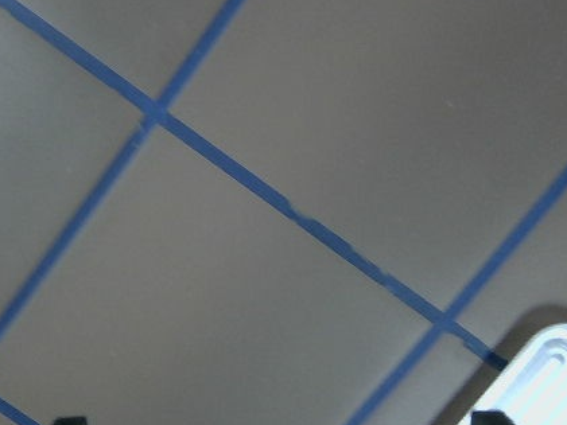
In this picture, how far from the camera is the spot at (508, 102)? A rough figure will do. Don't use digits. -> Forty centimetres
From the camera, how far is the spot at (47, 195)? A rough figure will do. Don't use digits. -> Forty-one centimetres
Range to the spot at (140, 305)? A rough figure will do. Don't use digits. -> Forty-two centimetres
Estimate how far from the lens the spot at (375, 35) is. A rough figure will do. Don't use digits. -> Thirty-nine centimetres
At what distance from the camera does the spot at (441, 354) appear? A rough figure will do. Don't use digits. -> Forty-three centimetres
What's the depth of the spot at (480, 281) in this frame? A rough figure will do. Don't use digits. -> Forty-two centimetres
